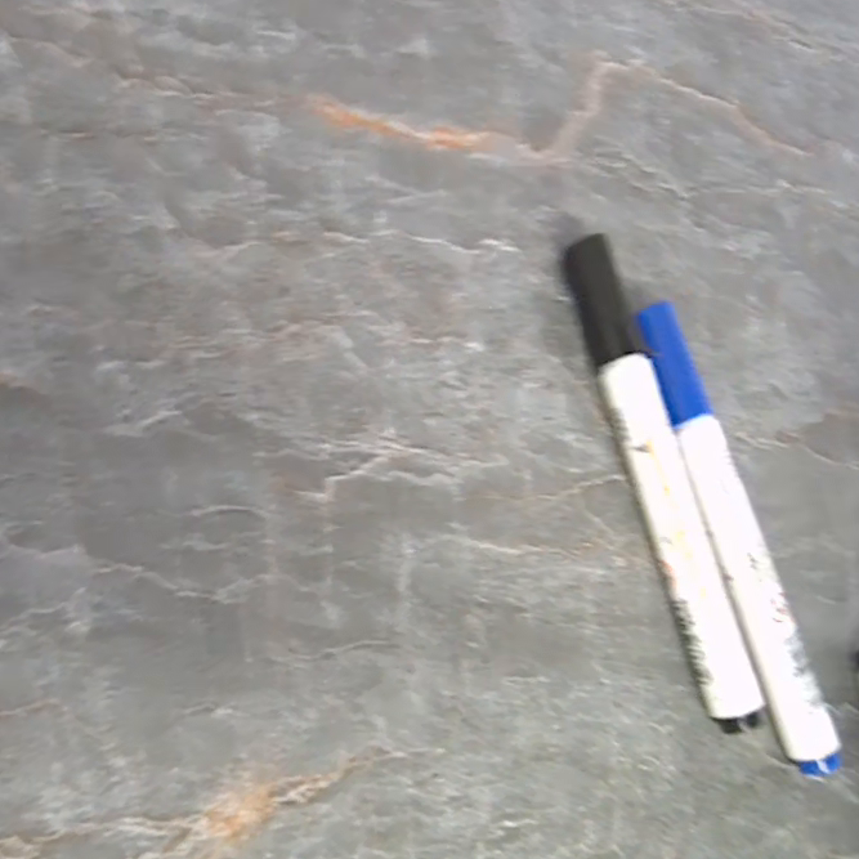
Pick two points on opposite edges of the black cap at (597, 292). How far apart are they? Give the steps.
True size ≈ 3.4 cm
Opposite edges: (581, 240), (619, 359)
Apparent size = √((619 − 581)² + (359 − 240)²) = 125 px
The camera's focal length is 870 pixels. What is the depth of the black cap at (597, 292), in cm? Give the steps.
Depth = focal length × true size / apparent size = 870 × 3.4 / 125 = 23.7 cm
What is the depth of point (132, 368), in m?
0.20
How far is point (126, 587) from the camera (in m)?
0.19
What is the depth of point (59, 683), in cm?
18.2
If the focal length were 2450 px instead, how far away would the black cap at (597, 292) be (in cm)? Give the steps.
Depth = focal length × true size / apparent size = 2450 × 3.4 / 125 = 66.6 cm
